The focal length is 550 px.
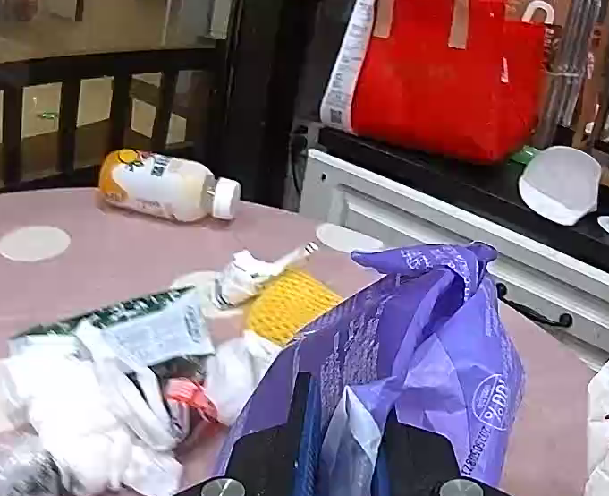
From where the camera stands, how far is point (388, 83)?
753 millimetres

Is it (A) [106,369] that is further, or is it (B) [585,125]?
(B) [585,125]

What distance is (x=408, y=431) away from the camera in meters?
0.092

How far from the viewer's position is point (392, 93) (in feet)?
2.468

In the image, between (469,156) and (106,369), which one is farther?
(469,156)

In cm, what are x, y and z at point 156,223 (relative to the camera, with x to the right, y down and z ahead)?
(-15.4, -2.5, 55.5)

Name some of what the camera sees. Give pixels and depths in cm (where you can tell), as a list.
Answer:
- fallen drink bottle (165, 184): 52.9 cm
- purple plastic bag (416, 339): 11.0 cm
- green packet (153, 329): 32.0 cm
- yellow foam net (291, 303)

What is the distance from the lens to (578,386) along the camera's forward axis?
1.318ft

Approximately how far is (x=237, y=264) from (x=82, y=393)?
0.634ft

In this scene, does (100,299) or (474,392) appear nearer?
(474,392)

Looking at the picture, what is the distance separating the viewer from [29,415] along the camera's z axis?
0.257 meters

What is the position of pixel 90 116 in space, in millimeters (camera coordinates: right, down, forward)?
(-508, -307, 1205)

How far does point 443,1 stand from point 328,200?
0.341 meters

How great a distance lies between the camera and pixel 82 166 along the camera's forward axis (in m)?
1.242

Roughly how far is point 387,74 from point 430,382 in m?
0.708

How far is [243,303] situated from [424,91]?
0.439 meters

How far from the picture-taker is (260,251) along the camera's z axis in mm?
533

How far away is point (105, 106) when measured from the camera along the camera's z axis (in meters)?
1.220
